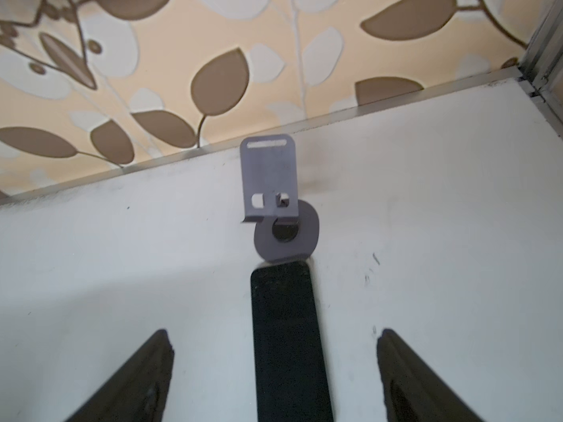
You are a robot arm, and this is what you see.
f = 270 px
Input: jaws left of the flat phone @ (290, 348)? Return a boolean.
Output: True
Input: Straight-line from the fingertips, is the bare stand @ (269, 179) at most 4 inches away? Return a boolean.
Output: False
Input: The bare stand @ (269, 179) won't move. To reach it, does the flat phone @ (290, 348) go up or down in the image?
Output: Up.
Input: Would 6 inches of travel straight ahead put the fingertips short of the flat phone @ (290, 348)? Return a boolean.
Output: False
